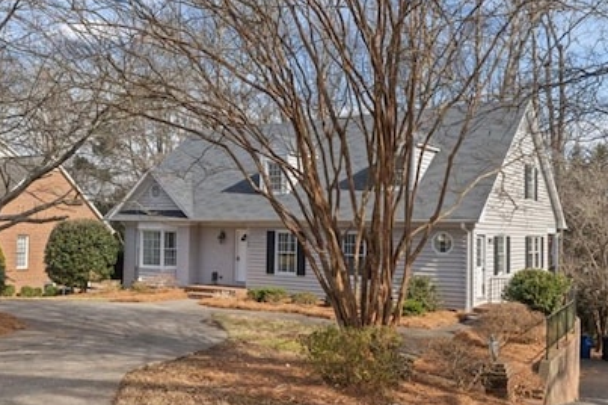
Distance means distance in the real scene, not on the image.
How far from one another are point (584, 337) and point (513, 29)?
14.2 meters

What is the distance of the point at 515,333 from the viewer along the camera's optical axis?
1567 centimetres

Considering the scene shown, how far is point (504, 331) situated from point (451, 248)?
513 centimetres

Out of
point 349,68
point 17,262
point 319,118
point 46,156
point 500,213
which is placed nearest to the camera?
point 349,68

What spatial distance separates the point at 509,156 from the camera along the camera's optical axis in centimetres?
2169

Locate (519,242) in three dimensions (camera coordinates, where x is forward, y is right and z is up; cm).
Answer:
(2404, 739, -137)

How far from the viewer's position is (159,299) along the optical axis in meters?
21.8

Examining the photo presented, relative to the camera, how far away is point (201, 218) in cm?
2433

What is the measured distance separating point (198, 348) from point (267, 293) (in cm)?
942

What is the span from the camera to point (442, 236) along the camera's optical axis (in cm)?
2055

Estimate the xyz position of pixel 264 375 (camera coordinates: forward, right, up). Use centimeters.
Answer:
(889, -50, -219)

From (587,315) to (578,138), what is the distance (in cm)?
1456

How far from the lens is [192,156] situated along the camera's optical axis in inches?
1016

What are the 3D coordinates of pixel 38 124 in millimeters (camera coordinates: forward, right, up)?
(13681, -5143, 1504)

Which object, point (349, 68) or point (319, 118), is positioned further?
point (319, 118)

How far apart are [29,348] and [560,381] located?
28.7ft

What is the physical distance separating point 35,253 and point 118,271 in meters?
5.45

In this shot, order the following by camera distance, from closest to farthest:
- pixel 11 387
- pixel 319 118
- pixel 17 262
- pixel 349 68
1. pixel 11 387
2. pixel 349 68
3. pixel 319 118
4. pixel 17 262

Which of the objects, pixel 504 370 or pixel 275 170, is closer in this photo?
pixel 504 370

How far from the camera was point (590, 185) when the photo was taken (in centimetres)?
2283

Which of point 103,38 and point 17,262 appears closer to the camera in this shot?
point 103,38

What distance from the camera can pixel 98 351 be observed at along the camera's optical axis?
10.7m

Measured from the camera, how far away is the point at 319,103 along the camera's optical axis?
33.0 ft
